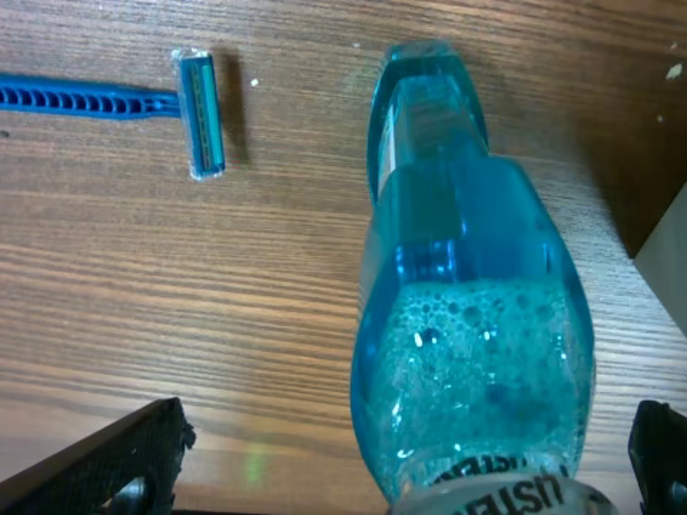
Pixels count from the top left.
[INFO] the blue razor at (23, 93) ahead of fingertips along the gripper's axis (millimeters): 96
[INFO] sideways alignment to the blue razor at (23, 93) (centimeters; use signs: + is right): -13.3
